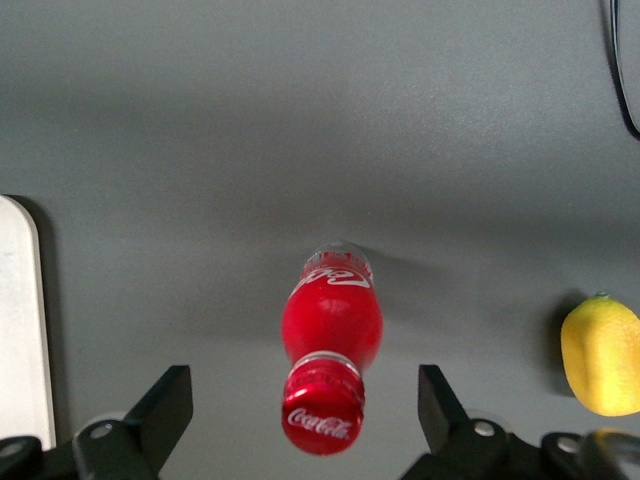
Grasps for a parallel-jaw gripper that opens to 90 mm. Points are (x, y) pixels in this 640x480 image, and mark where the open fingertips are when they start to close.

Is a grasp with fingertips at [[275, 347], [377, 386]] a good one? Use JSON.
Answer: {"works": true}

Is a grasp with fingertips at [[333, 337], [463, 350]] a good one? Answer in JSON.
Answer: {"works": false, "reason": "finger_hits_object"}

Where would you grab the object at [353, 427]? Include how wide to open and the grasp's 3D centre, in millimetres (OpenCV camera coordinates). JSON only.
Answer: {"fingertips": [[262, 364], [390, 377]], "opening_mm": 50, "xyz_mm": [1, 51, 149]}

